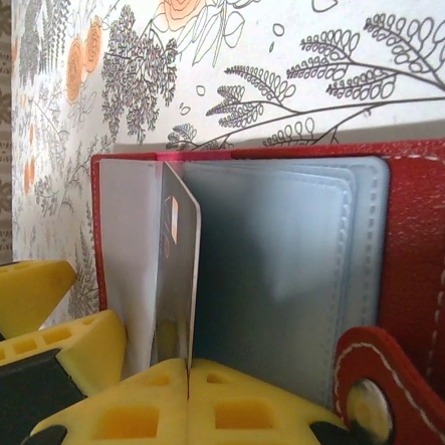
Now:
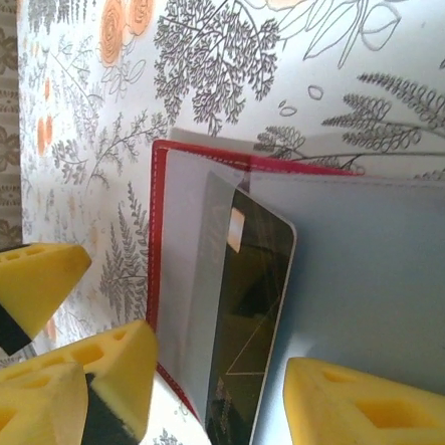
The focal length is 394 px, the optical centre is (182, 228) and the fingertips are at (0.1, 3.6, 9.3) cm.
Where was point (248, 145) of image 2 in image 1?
[162, 145]
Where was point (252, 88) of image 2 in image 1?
[163, 97]
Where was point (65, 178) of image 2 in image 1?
[43, 212]
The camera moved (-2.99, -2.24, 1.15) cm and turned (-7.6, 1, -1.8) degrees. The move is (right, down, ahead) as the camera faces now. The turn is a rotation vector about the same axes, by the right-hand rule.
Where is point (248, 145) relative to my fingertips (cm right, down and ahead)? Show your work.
Match in image 1: (162, 145)
Lens distortion: small
With the camera's turn undone = (162, 145) rotated by (7.6, -1, 1.8) degrees = (158, 88)
Parallax in x = 158 − 248 = -90 px
Pixels from centre = 158 − 182 = -24 px
Depth = (focal length × move right − pixels from centre × move ahead) / parallax = (394 × (-2.99) − (-24) × 1.15) / (-90) = (-1178.06 − (-27.6)) / (-90) = -1150.46 / (-90) = 12.8 cm
Right of the camera = (x − centre x) × depth / focal length = (248 − 182) × 12.8 / 394 = 2.1 cm
Down from the camera = (y − centre y) × depth / focal length = (145 − 228) × 12.8 / 394 = -2.7 cm
From the fingertips = (right, down, depth) − fingertips = (2.1, -2.7, 12.8) − (0.1, 3.6, 9.3) = (2.0, -6.3, 3.5) cm
Between the fingers? no
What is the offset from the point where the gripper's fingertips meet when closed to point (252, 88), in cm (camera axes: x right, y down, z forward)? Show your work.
Match in image 1: (163, 97)
Lens distortion: small
With the camera's turn undone = (163, 97) rotated by (7.6, -1, 1.8) degrees = (160, 35)
Parallax in x = 160 − 252 = -92 px
Pixels from centre = 160 − 182 = -22 px
Depth = (focal length × move right − pixels from centre × move ahead) / parallax = (394 × (-2.99) − (-22) × 1.15) / (-92) = (-1178.06 − (-25.3)) / (-92) = -1152.76 / (-92) = 12.5 cm
Right of the camera = (x − centre x) × depth / focal length = (252 − 182) × 12.5 / 394 = 2.2 cm
Down from the camera = (y − centre y) × depth / focal length = (88 − 228) × 12.5 / 394 = -4.4 cm
From the fingertips = (right, down, depth) − fingertips = (2.2, -4.4, 12.5) − (0.1, 3.6, 9.3) = (2.1, -8.0, 3.2) cm
Between the fingers? no
